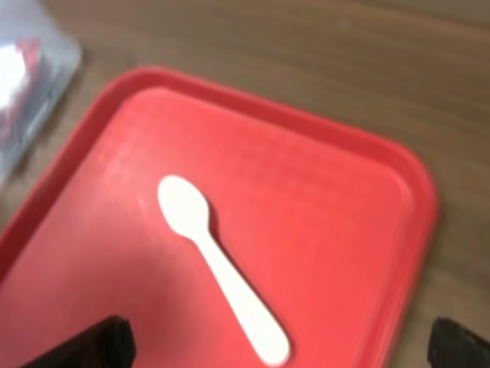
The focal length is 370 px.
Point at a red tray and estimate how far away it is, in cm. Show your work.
Position in the image: (361, 213)
Opposite edges: (1, 236), (432, 236)
Span in the image = 432 - 1 = 431 px
True span ≈ 33.0 cm
Depth = focal length × true span / span in the image = 370 × 33.0 / 431 = 28.3 cm
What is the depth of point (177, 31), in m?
0.364
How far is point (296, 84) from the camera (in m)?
0.325
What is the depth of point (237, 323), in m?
0.255
